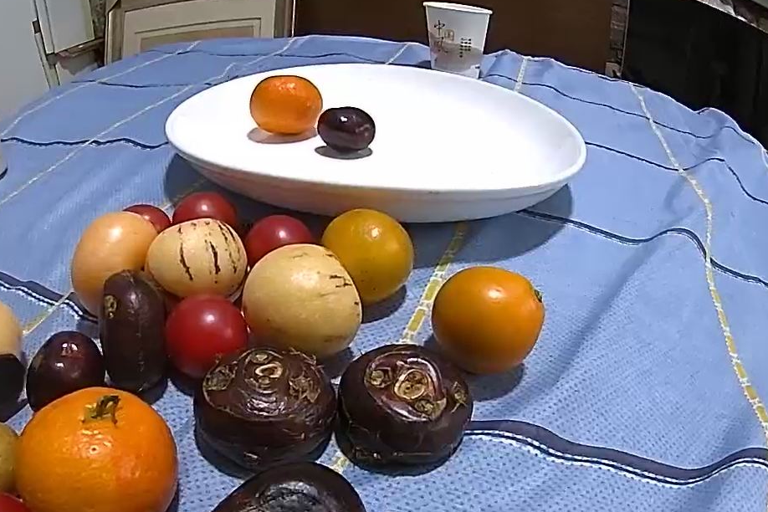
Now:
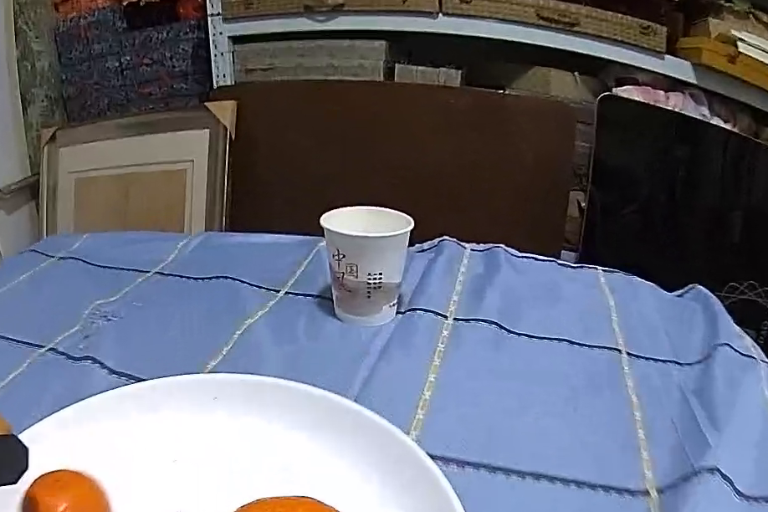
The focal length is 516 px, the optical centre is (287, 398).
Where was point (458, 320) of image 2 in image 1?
[526, 84]
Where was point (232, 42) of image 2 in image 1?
out of view
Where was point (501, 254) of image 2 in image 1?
[553, 64]
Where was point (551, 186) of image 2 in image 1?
[590, 55]
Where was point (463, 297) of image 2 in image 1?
[527, 76]
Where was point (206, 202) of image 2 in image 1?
hidden
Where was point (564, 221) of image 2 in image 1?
hidden
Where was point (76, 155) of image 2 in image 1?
[142, 17]
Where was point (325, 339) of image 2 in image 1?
hidden
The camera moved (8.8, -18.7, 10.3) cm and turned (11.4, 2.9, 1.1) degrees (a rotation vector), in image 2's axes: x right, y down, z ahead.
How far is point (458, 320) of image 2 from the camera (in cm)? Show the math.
Match in image 1: (526, 84)
Lens distortion: too large to triangulate
Estimated depth ≈ 41.2 cm
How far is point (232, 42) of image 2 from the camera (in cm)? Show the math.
Match in image 1: out of view, so can't triangulate
Estimated depth ≈ 110.1 cm
